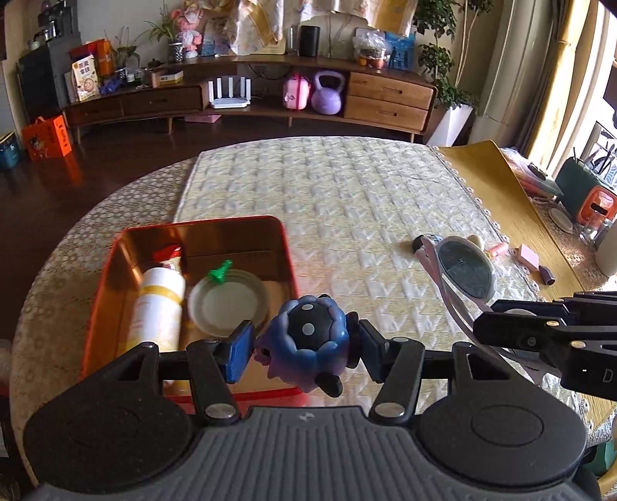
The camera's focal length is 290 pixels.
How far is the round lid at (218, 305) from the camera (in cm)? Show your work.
Actual size ~ 7.6 cm
Edge pixels: (188, 313), (267, 293)
Size in the image = sqrt((267 - 188)**2 + (313 - 293)**2) = 81 px
Depth = focal length * actual size / size in the image = 290 * 7.6 / 81 = 27.2 cm
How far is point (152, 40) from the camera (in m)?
1.321
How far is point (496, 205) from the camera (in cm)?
48.3
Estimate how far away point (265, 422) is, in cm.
5.4
